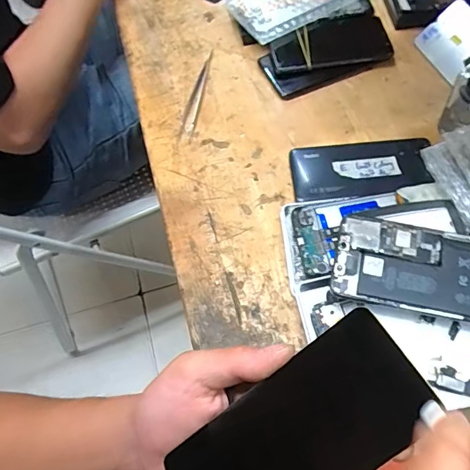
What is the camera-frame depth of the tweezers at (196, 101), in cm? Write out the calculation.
Edges: (209, 53), (186, 140)
Real size across the line of sight ≈ 10.9 cm
Size in pixels = √((209 - 186)² + (140 - 53)²) = 90 px
Focal length ≈ 460 px
Distance from the camera = focal length × real size / size in pixels = 460 × 10.9 / 90 = 55.7 cm
